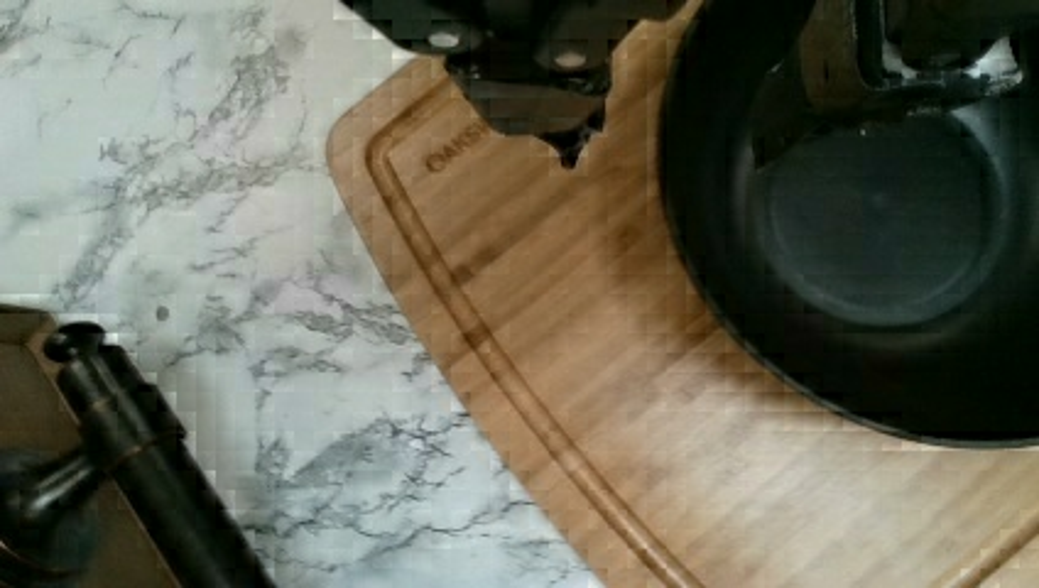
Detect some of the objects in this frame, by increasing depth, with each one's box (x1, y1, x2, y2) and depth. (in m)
1. black faucet: [0, 323, 274, 588]; 0.227 m
2. black frying pan: [662, 0, 1039, 446]; 0.277 m
3. wooden cutting board: [328, 12, 1039, 588]; 0.288 m

